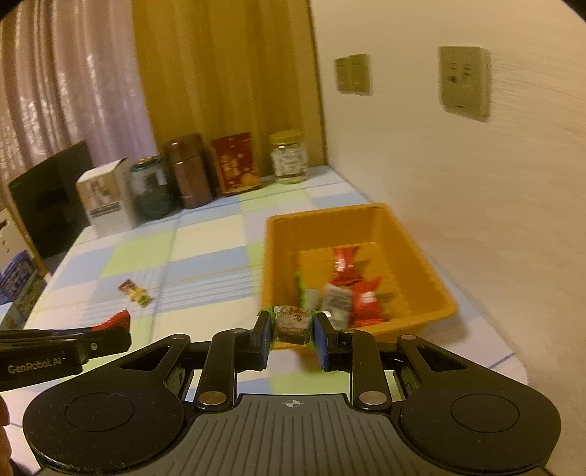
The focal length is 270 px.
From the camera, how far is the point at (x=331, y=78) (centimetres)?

62.8

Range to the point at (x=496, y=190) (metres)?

0.255

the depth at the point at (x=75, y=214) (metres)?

0.792

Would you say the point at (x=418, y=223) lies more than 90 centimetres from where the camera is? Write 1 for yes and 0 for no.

0

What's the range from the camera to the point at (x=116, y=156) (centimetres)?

137.0

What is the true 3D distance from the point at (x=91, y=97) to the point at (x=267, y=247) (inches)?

66.0

